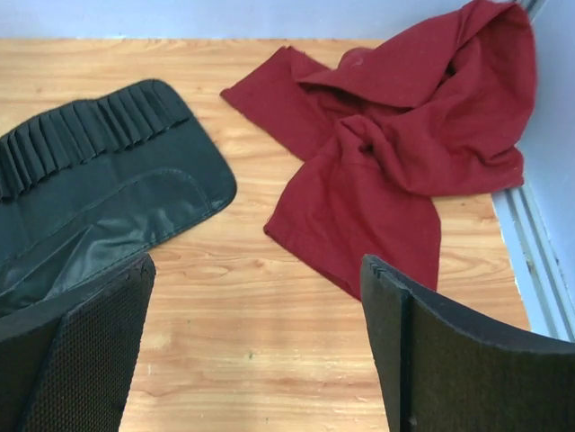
Estimate the true distance between the point at (x=521, y=233) and the point at (x=248, y=275).
Around 11.5 inches.
What's the camera-distance offset of the point at (x=521, y=233) beyond the point at (x=474, y=404)?
13.8 inches more distance.
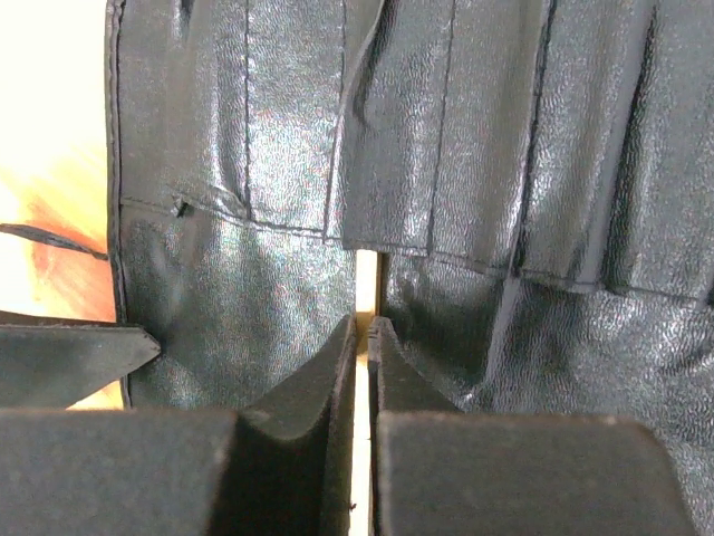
Estimate the true distance between the point at (x=560, y=130) and the point at (x=440, y=276).
Around 2.0 inches.
